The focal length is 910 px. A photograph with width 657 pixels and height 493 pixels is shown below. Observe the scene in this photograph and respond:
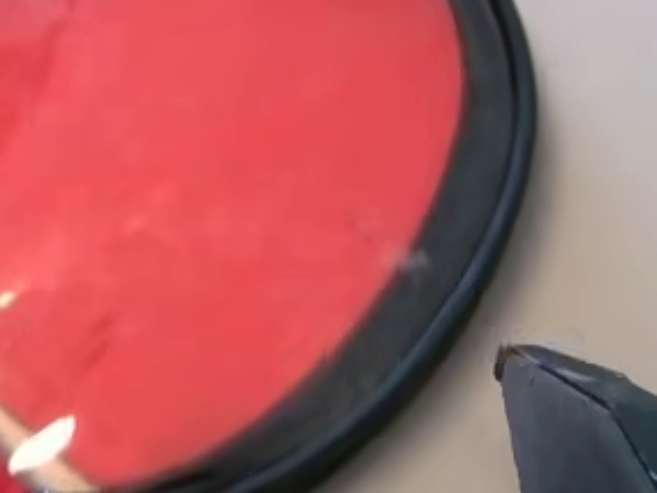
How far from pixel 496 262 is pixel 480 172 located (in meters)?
0.02

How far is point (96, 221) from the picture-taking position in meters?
0.19

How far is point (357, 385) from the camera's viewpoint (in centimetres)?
17.3

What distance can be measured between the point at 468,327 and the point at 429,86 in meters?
0.05

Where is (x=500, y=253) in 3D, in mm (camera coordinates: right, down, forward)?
(32, 2, 184)

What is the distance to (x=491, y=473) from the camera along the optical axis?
169 mm

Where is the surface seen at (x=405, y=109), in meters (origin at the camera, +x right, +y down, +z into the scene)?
(0.015, -0.028, 0.197)

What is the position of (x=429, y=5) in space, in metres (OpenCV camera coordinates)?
(0.021, -0.051, 0.207)

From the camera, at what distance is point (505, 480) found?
168 millimetres

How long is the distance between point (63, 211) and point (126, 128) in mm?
23

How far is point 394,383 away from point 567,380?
0.210ft

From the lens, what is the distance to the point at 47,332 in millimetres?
178

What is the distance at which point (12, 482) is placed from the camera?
164 millimetres

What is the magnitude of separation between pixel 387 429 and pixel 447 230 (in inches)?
1.61

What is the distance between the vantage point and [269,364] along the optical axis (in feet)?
0.57

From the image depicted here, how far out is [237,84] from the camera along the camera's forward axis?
202mm

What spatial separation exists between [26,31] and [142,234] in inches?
2.49

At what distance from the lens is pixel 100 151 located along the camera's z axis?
0.642 ft
